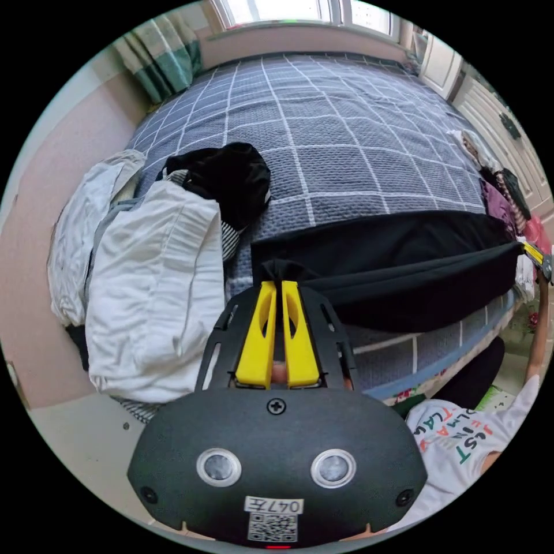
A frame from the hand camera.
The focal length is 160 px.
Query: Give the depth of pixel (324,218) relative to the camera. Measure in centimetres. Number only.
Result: 31.6
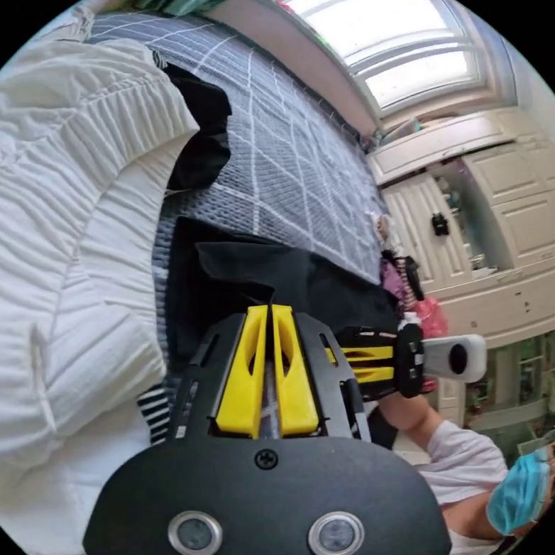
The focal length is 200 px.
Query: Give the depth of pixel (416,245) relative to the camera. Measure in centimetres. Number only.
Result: 138.7
